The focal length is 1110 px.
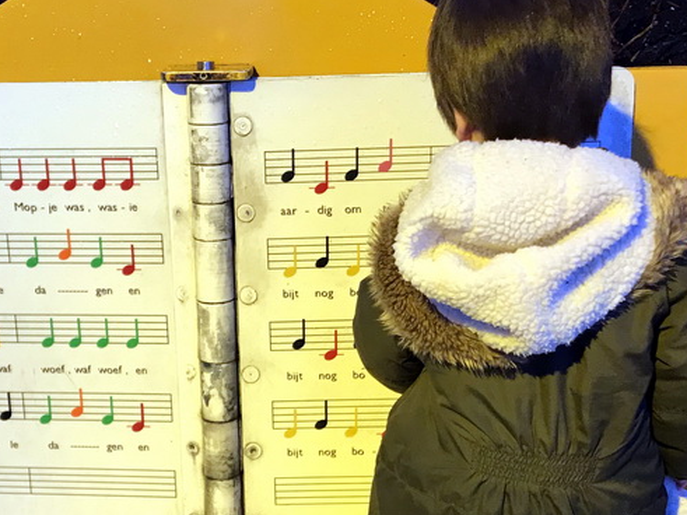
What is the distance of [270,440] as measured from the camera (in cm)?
182

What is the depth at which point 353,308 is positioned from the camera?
1.77 meters

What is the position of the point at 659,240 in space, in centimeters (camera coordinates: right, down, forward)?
(37, -2, 132)

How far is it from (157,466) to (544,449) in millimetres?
730

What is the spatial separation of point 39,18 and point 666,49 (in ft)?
5.50

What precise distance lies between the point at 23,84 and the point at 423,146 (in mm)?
612

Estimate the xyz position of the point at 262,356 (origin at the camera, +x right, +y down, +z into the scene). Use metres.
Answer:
(-0.13, 0.16, 1.78)

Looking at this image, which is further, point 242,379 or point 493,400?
point 242,379

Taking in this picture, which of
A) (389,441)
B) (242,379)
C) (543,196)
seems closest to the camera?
(543,196)

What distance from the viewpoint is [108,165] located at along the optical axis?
1701mm

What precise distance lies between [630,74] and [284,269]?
0.59 meters

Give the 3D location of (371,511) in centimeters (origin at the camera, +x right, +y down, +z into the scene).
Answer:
(4, 37, 159)

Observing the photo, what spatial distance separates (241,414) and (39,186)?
49 centimetres

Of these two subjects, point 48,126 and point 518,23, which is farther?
point 48,126

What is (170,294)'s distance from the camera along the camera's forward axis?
1.76m

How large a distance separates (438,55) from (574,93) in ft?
0.53

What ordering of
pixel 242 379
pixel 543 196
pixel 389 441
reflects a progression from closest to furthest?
pixel 543 196 < pixel 389 441 < pixel 242 379

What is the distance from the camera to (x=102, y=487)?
1.84 m

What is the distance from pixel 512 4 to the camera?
1.27 metres

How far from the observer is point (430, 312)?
53.0 inches

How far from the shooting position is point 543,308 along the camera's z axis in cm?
125

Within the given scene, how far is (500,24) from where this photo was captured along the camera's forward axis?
1265 millimetres
